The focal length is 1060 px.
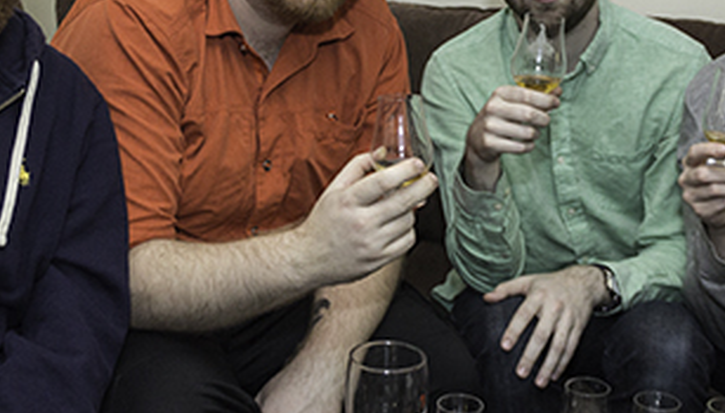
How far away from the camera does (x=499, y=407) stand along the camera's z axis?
6.98ft

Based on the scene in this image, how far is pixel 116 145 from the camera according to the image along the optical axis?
5.63 ft

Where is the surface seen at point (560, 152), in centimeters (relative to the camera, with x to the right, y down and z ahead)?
(43, -12, 228)

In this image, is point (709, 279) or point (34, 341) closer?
point (34, 341)

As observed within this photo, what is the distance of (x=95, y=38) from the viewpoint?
1.93 meters

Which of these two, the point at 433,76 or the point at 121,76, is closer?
the point at 121,76

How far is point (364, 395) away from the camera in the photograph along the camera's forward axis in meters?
1.42

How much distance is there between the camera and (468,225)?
7.12 feet

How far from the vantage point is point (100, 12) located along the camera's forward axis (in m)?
1.95

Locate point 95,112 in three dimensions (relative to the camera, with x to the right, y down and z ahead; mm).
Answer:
(-432, -153, 1699)

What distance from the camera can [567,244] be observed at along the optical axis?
89.7 inches

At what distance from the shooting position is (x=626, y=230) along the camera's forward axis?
7.52ft

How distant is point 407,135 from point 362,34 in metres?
0.77

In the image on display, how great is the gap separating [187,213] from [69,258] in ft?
1.48

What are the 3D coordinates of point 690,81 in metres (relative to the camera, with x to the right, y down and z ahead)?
(0.69, -0.27, 2.23)

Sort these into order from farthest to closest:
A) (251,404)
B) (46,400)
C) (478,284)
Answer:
(478,284) > (251,404) > (46,400)

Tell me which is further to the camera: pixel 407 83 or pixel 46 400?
pixel 407 83

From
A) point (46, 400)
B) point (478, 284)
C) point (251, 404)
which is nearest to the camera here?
point (46, 400)

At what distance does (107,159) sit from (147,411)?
41 centimetres

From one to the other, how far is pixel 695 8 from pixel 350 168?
155 centimetres

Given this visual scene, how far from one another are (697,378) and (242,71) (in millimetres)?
1059

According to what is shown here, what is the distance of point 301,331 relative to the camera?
2.09m

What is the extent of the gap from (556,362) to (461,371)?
7.4 inches
